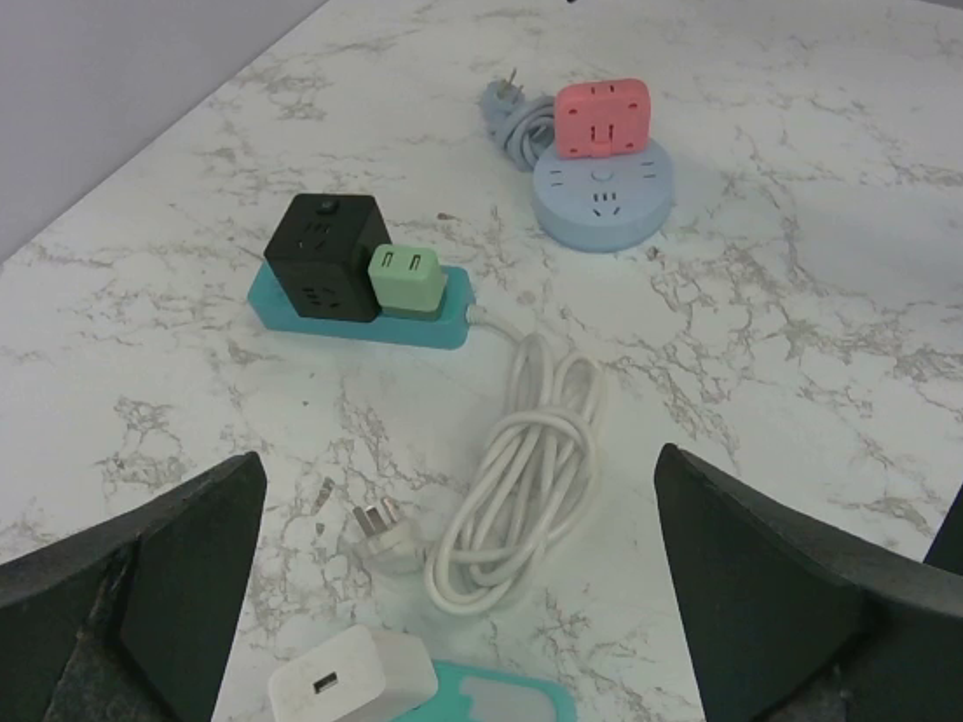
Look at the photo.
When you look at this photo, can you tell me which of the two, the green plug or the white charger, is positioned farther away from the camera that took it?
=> My answer is the green plug.
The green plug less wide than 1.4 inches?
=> no
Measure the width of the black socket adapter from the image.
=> I'd say 2.5 inches.
